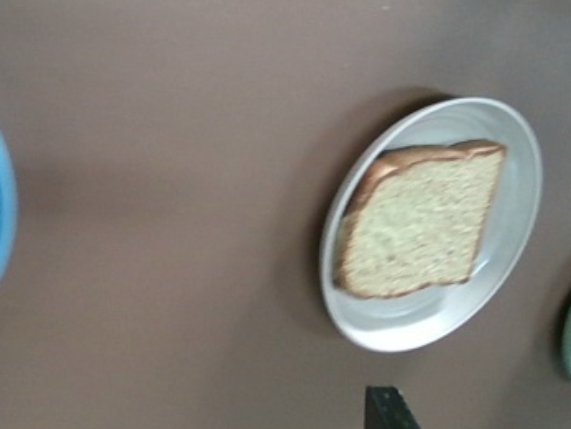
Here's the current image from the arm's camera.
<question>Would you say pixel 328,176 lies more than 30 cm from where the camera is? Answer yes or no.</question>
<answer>yes</answer>
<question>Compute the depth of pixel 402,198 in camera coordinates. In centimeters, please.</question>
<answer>I'd say 43.4 cm.</answer>
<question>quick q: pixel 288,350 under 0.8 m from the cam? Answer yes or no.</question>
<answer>yes</answer>
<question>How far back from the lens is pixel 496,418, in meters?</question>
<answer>Somewhere near 0.673 m.</answer>
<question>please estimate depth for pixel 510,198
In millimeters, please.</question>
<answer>Roughly 512 mm.</answer>
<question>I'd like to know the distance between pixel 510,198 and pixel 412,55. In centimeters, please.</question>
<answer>I get 15.5 cm.</answer>
